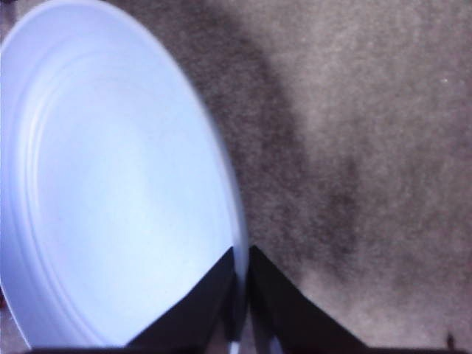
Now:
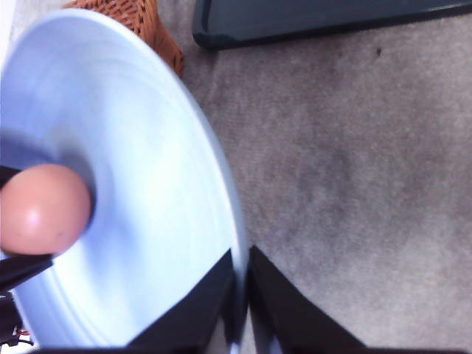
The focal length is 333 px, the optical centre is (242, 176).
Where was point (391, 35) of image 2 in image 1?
out of view
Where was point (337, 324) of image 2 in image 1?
on the gripper
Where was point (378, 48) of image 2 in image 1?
out of view
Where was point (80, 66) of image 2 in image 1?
out of view
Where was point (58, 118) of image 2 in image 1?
out of view
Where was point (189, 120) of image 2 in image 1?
moved
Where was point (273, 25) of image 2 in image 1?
out of view
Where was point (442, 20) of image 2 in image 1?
out of view
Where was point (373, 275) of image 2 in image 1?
hidden
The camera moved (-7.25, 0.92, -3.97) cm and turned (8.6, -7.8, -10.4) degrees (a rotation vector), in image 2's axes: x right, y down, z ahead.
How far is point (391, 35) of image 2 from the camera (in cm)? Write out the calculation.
In image 1: out of view, so can't triangulate
Estimated depth ≈ 18.8 cm
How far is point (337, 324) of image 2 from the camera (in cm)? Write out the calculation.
In image 1: it moves with the camera, so can't triangulate
Estimated depth ≈ 7.4 cm
